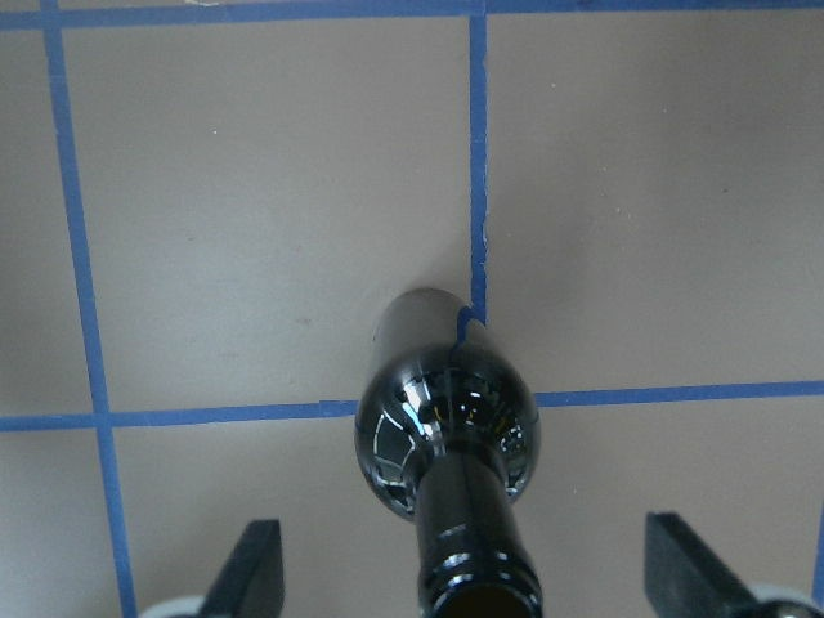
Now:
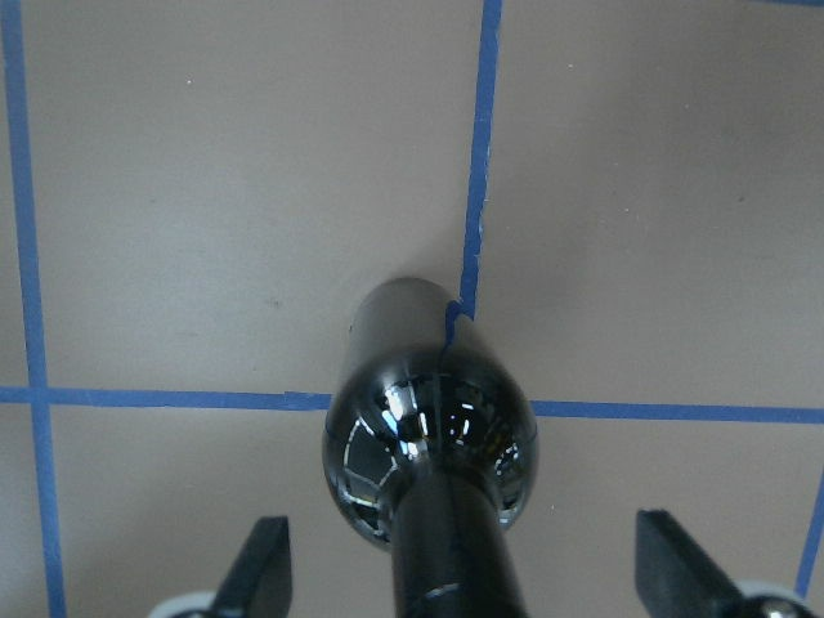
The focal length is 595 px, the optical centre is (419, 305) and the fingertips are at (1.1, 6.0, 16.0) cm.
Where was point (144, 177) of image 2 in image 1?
[182, 218]
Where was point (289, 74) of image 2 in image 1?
[300, 116]
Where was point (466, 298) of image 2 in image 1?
[477, 303]
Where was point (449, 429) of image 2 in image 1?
[460, 414]
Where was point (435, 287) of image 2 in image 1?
[447, 295]
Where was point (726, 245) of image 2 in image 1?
[716, 234]
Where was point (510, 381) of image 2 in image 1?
[512, 371]
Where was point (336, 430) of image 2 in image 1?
[365, 424]
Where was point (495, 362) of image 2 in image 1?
[499, 355]
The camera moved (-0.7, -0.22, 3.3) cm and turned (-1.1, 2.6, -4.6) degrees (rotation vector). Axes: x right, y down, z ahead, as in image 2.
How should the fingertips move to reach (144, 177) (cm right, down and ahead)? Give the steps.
Match in image 1: (182, 218)
Lens distortion: small
Corrected for the turn = (182, 218) rotated by (1.1, -2.6, 4.6) degrees = (158, 184)
Disparity in x = 158 − 144 = 14 px
Pixels from centre = 158 − 419 = -261 px
Depth = (focal length × move right − pixels from centre × move ahead) ÷ disparity = (595 × (-0.7) − (-261) × 3.3) ÷ 14 = (-416.5 − (-861.3)) ÷ 14 = 444.8 ÷ 14 = 31.8 cm
Right of the camera = (x − centre x) × depth ÷ focal length = (144 − 419) × 31.8 ÷ 595 = -14.7 cm
Down from the camera = (y − centre y) × depth ÷ focal length = (177 − 305) × 31.8 ÷ 595 = -6.8 cm
From the fingertips = (right, down, depth) − fingertips = (-14.7, -6.8, 31.8) − (1.1, 6.0, 16.0) = (-15.8, -12.8, 15.8) cm
Would the fingertips close on that exact spot? no
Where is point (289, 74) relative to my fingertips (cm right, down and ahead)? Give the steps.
Match in image 1: (300, 116)
Lens distortion: small, but the parallax is too slight for a reliable depth
Depth by eye ≈ 30.9 cm
Right of the camera = (x − centre x) × depth ÷ focal length = (289 − 419) × 30.9 ÷ 595 = -6.8 cm
Down from the camera = (y − centre y) × depth ÷ focal length = (74 − 305) × 30.9 ÷ 595 = -12.0 cm
From the fingertips = (right, down, depth) − fingertips = (-6.8, -12.0, 30.9) − (1.1, 6.0, 16.0) = (-7.9, -18.0, 14.9) cm
Would the fingertips close on that exact spot? no
